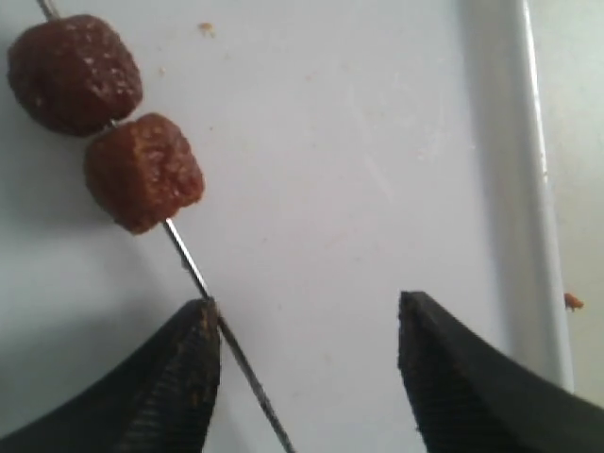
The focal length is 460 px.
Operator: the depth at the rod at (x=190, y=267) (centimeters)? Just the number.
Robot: 13.3
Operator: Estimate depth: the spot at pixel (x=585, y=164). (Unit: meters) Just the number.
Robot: 0.179
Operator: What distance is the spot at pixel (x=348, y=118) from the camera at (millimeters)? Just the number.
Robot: 142
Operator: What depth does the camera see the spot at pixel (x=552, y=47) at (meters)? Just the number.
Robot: 0.165
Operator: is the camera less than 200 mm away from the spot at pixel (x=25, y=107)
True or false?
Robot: True.
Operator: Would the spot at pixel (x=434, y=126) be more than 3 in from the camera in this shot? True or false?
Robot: True.
